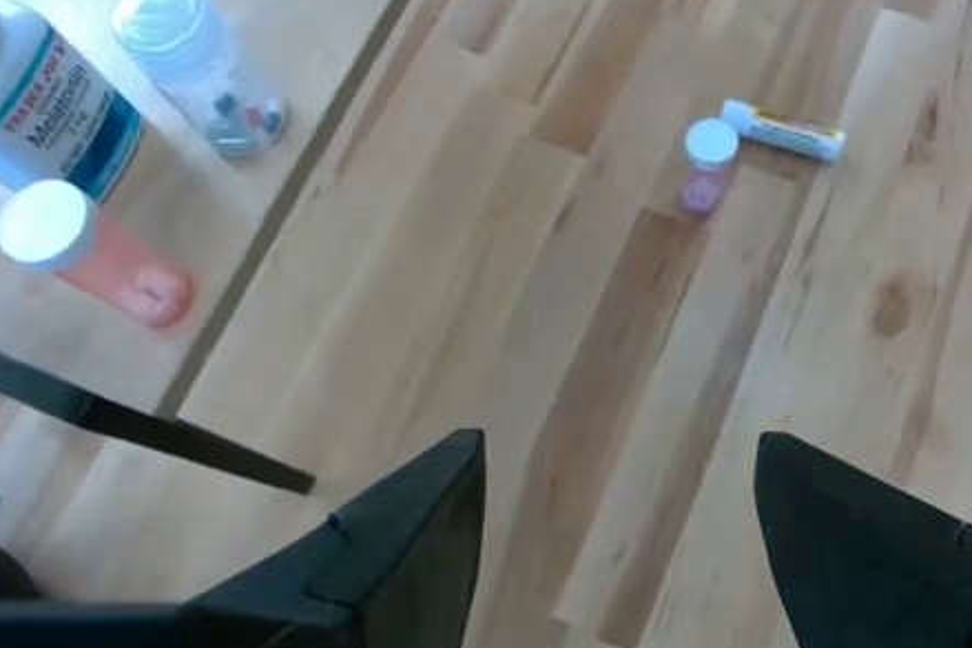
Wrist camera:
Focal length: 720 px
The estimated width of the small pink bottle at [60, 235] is 2 cm.
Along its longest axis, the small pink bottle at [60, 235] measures 6 cm.
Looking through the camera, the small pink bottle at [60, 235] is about 20 cm away.
